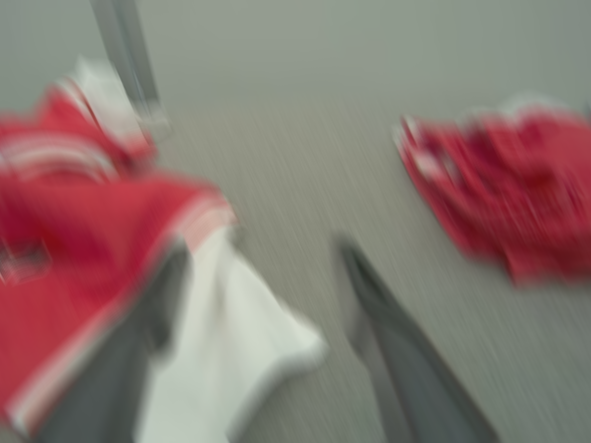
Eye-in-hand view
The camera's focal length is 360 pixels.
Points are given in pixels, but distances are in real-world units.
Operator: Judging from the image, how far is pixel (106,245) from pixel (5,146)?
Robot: 10 cm
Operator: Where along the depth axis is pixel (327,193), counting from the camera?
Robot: 26 cm
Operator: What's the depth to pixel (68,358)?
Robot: 15 cm
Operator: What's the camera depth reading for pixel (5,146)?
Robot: 19 cm
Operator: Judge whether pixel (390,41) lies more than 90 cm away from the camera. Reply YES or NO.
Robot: NO
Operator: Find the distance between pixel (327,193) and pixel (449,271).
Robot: 9 cm
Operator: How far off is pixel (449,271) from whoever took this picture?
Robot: 21 cm
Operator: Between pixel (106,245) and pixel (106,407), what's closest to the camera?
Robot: pixel (106,407)
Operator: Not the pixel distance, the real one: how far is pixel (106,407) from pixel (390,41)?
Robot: 77 cm
